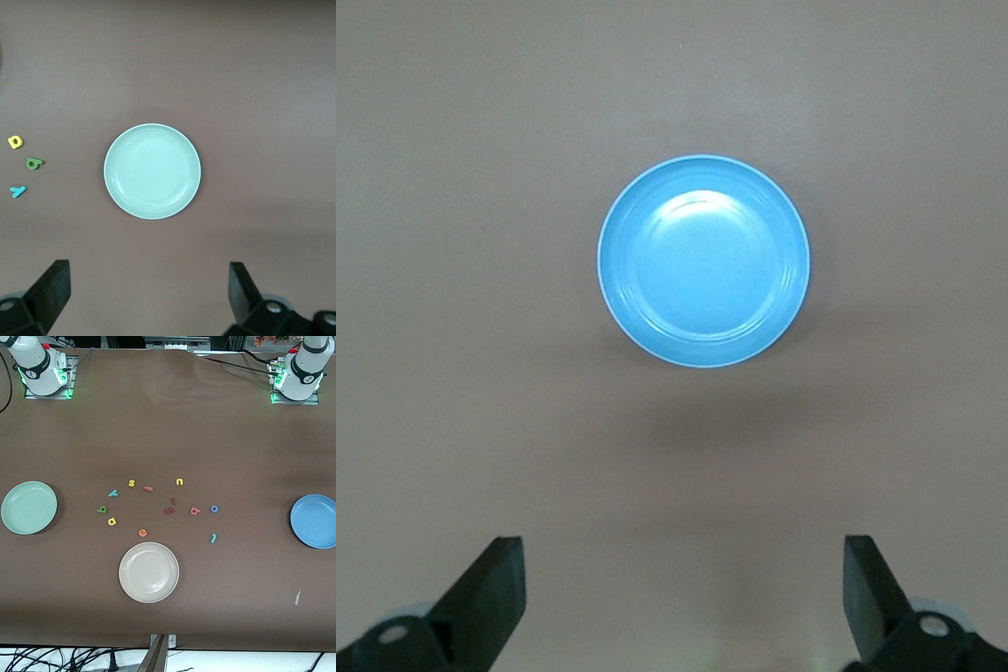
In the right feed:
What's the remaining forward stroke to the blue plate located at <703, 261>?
approximately 36.6 centimeters
